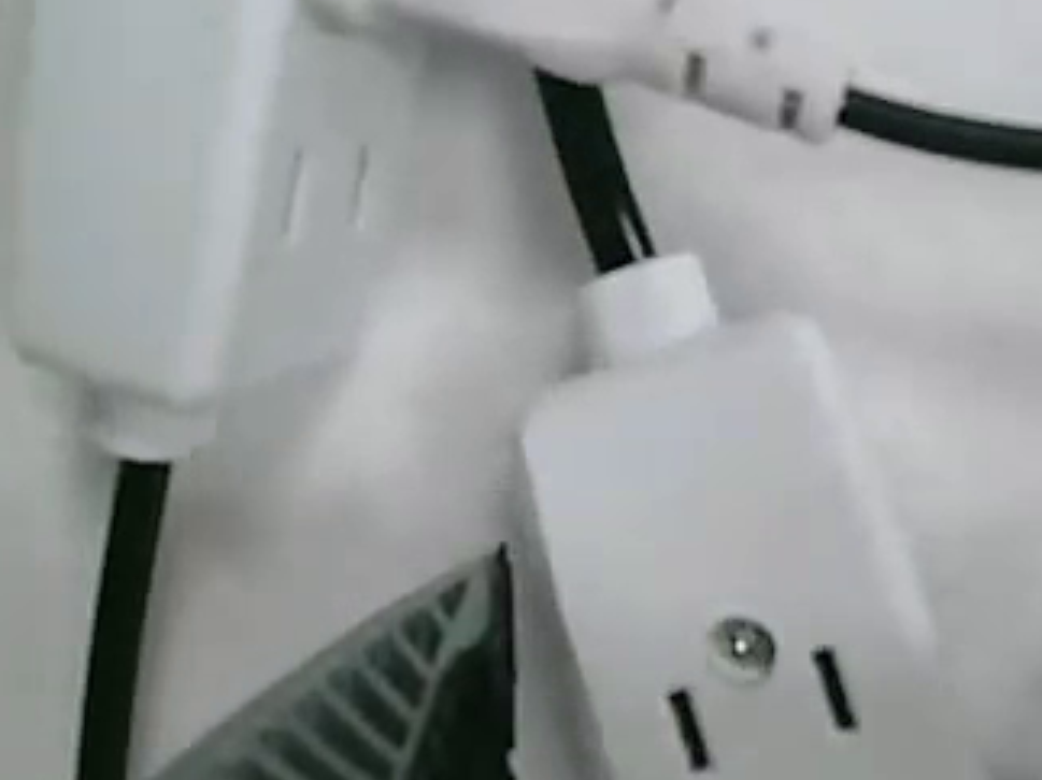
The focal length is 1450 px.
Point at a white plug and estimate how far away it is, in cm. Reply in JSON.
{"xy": [791, 768], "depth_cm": 11.7}
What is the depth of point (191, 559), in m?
0.142
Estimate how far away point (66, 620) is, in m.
0.145
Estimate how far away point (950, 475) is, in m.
0.133
